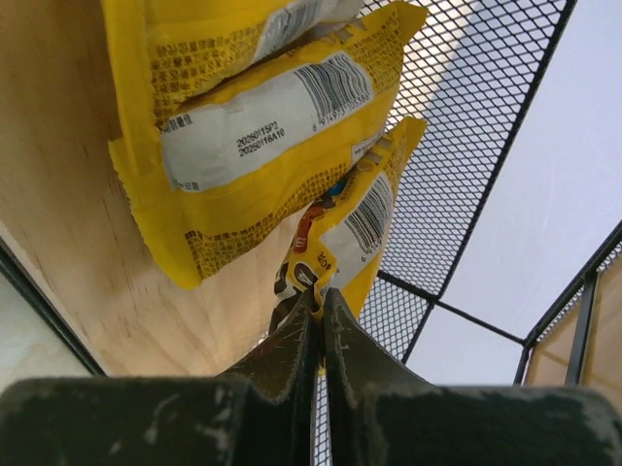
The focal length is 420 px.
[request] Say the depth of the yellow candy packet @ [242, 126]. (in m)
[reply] Its depth is about 0.113 metres.
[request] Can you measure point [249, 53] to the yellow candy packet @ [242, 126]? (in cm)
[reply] Roughly 2.1 centimetres in a straight line.
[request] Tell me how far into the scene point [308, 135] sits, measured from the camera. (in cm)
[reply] 13.2 centimetres, roughly.
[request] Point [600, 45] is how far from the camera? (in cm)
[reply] It's about 45.9 centimetres away.
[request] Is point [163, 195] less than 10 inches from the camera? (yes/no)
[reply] Yes.
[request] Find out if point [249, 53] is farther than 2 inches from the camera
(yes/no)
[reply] Yes.
